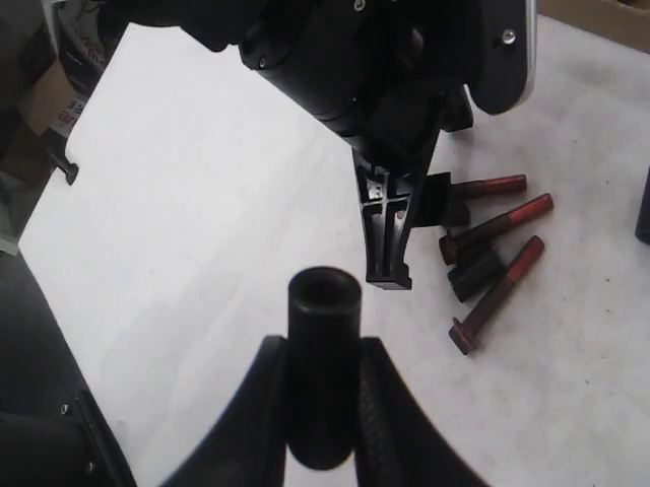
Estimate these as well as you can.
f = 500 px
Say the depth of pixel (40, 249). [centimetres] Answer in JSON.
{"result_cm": 56.7}
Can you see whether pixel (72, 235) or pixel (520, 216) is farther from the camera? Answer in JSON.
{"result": "pixel (72, 235)"}
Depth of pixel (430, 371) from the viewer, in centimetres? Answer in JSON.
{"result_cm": 30.6}
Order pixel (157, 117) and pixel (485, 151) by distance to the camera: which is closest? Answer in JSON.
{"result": "pixel (485, 151)"}
